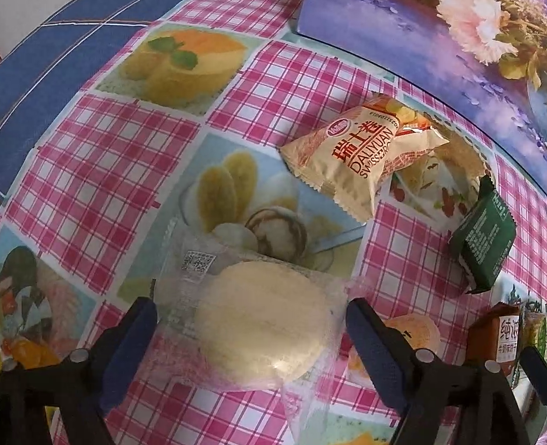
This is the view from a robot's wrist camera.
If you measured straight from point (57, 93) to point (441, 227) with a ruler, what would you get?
about 34.3 cm
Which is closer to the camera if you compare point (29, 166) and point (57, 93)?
point (29, 166)
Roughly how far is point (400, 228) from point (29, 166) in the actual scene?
about 27.7 cm
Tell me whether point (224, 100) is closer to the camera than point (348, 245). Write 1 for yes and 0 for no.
0
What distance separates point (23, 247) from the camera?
about 12.4 cm
